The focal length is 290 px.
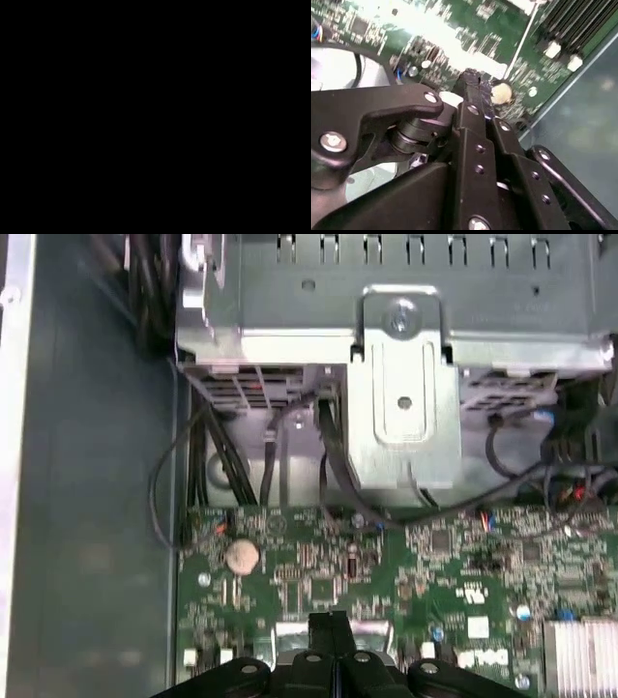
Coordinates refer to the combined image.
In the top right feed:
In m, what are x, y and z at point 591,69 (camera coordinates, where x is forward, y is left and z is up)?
(0.219, -0.095, 0.034)

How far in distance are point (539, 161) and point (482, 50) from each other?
0.129m

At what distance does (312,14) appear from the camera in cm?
20.8

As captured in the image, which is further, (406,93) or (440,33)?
(440,33)

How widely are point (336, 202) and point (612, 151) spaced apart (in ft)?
0.736

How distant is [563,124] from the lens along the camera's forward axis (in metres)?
0.219

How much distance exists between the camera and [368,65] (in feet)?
0.807

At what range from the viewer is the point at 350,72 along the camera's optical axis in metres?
0.250

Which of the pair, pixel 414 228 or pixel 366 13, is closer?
pixel 414 228

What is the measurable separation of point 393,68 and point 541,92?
0.126m

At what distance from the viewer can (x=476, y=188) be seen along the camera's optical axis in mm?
75

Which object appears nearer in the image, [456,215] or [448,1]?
[456,215]

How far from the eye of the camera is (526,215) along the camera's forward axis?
0.267ft

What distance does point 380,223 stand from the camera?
0.196ft

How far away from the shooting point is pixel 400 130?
0.351 feet

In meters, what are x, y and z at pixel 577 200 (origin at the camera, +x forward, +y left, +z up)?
(0.104, -0.040, -0.030)

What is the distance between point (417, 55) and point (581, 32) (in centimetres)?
12.5
